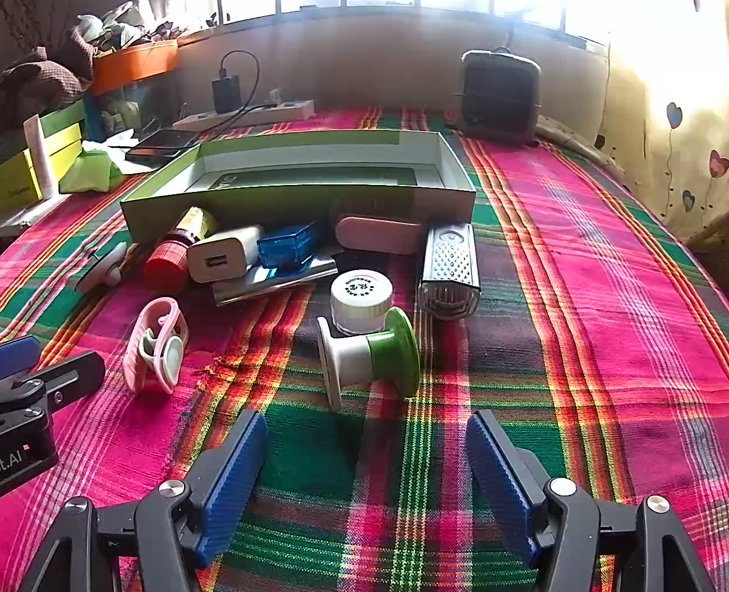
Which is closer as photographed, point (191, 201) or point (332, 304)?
point (332, 304)

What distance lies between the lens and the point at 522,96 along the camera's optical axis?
385 millimetres

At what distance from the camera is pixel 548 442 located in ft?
0.36

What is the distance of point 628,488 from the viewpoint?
91 mm

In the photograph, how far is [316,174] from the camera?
0.995 ft

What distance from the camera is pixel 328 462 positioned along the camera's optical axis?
0.358ft

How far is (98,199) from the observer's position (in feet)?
1.07

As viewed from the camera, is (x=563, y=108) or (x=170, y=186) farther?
(x=563, y=108)

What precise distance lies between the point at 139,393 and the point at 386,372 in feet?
0.35

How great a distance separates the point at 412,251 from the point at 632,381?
0.13m

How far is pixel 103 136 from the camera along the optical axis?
549 mm

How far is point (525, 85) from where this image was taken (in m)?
0.38

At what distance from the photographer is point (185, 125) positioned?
0.52 meters

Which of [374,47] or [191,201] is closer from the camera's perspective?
[191,201]

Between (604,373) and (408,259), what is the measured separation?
0.12 metres

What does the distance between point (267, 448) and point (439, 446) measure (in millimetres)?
59

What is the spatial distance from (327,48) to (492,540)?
0.74 meters

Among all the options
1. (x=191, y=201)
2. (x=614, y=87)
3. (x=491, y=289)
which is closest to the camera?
(x=491, y=289)

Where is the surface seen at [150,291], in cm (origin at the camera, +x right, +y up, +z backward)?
(-12.5, 0.5, -18.2)

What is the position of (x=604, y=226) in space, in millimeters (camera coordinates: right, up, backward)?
(207, 65, -254)

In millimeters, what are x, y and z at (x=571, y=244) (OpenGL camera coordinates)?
(148, 40, -224)

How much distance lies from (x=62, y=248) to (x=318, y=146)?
26.4 cm

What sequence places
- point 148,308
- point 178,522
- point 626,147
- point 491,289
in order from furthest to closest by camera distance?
1. point 626,147
2. point 491,289
3. point 148,308
4. point 178,522
